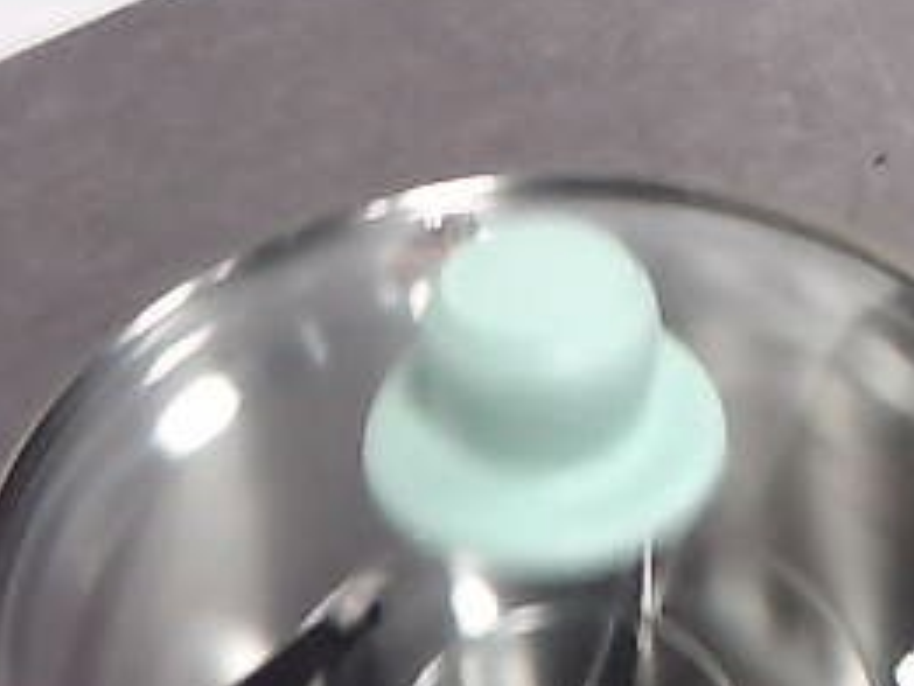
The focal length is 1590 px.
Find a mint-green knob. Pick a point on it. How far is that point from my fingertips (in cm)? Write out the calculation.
Where the fingertips would meet: at (690, 581), depth: about 13.3 cm
Mint-green knob: at (544, 435), depth: about 20.4 cm
Forward = object depth - fingertip depth = 20.4 - 13.3 = 7.1 cm
Right of the fingertips: about -1.9 cm
Down from the fingertips: about -0.4 cm
Distance = sqrt(forward^2 + right^2 + down^2) = sqrt(7.1^2 + (-1.9)^2 + (-0.4)^2) = 7.4 cm
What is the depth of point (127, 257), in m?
0.506
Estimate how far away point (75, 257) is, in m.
0.506
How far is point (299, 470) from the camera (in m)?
0.258
